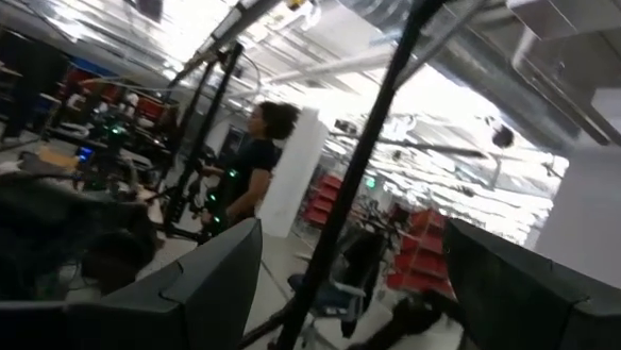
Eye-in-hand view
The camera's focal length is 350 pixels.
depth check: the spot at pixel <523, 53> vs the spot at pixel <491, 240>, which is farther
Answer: The spot at pixel <523, 53>
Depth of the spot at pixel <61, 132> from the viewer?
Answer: Approx. 271 centimeters
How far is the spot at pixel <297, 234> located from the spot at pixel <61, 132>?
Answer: Approx. 431 centimeters
